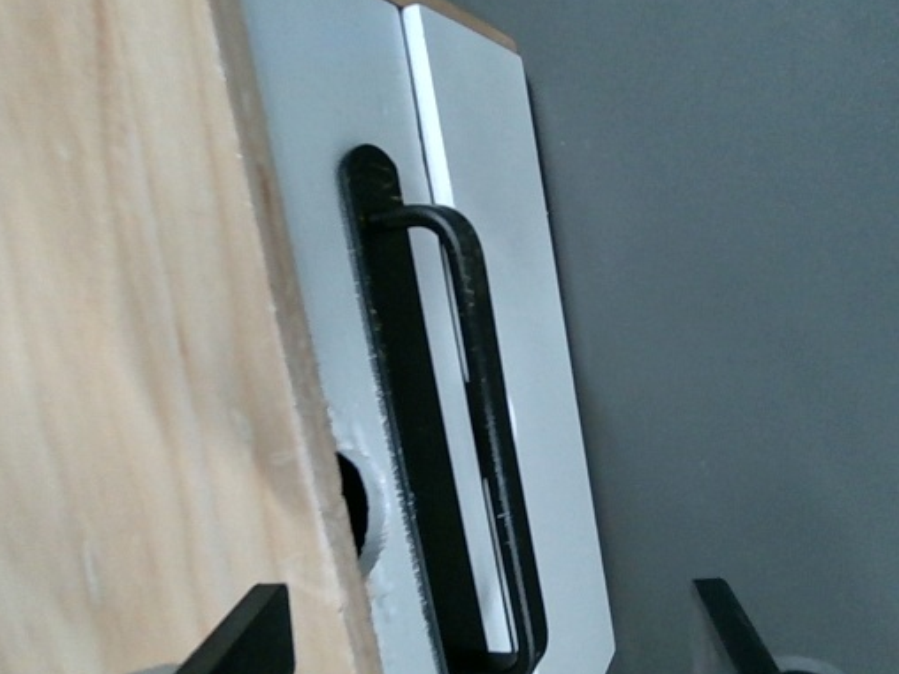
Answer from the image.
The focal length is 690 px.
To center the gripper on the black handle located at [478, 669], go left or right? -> left
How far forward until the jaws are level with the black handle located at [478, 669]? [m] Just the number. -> 0.071
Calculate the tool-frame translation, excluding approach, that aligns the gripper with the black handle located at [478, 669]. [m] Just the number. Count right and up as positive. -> [-0.010, -0.051]
